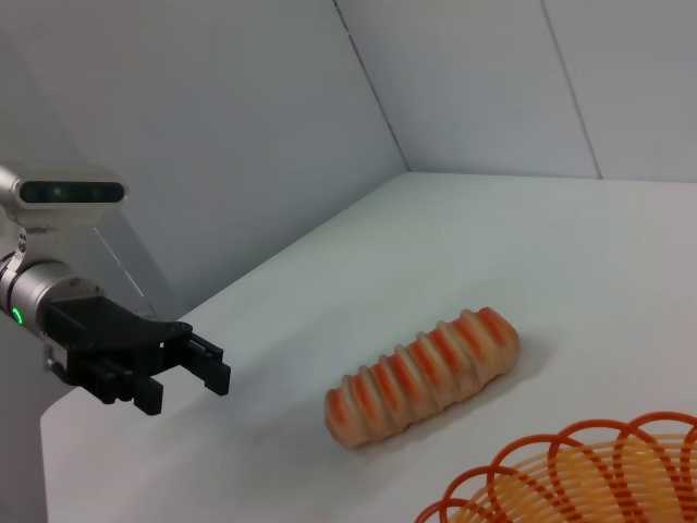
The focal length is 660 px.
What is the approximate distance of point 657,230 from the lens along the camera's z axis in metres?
0.543

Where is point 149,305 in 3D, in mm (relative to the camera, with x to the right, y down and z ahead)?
(-381, 79, 1227)

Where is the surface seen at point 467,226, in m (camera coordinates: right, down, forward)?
(0.126, -0.042, 0.739)

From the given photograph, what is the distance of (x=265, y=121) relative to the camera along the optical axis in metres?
0.983

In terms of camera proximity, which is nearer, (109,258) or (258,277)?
(258,277)

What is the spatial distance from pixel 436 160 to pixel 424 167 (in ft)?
0.161

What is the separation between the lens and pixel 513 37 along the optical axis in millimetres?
686

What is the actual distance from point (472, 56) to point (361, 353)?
0.387m

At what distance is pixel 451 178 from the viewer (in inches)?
36.30

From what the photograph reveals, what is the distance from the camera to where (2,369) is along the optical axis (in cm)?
108.7

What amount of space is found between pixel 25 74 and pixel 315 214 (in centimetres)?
43.4

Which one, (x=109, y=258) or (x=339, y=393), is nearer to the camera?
(x=339, y=393)

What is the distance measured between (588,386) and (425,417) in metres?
0.112

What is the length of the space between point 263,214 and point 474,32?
42.1 cm

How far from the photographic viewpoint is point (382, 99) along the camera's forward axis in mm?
1034

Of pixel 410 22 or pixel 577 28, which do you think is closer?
pixel 577 28

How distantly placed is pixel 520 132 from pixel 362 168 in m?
0.346

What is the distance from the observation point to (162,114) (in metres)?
0.922

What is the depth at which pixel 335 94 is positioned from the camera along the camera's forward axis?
3.362ft

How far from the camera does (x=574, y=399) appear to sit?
411 mm

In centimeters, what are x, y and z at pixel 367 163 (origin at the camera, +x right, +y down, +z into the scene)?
(1.9, -16.0, 106.0)

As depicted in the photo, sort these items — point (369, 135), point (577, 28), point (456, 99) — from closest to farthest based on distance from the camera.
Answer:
point (577, 28), point (456, 99), point (369, 135)

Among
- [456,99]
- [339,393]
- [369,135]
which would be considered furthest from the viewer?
[369,135]
